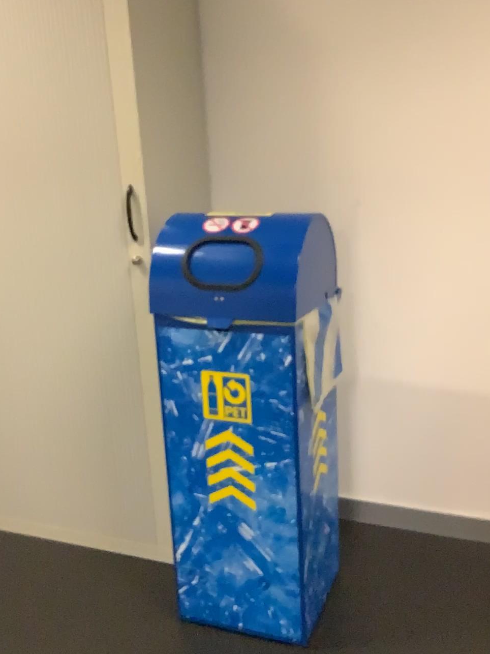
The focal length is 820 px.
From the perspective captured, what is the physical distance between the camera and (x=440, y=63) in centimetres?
221

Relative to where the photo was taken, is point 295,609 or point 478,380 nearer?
point 295,609

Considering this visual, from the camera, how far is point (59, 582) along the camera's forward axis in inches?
95.3

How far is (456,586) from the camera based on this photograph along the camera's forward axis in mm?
2351

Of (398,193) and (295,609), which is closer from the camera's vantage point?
(295,609)

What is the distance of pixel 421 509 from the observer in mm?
2632

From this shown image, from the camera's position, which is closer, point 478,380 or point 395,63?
point 395,63

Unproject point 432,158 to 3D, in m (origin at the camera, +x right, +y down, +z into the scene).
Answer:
(0.52, -0.47, 2.29)

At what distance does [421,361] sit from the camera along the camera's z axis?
2480 mm

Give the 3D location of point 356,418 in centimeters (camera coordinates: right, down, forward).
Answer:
(35, 29, 261)

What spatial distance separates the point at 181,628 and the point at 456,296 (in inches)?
47.5

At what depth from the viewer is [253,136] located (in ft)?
8.03

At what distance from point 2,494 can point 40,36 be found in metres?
1.48

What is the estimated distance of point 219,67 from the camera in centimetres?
242

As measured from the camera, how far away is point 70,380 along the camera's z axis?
8.01ft

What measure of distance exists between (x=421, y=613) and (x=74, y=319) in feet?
4.14

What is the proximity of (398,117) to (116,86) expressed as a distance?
781 millimetres

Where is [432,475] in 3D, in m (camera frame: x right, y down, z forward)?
(0.59, 0.46, 2.59)

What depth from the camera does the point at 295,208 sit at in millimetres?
2458

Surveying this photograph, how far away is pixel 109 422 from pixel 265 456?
635mm

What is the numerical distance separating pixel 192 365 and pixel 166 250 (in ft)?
0.94
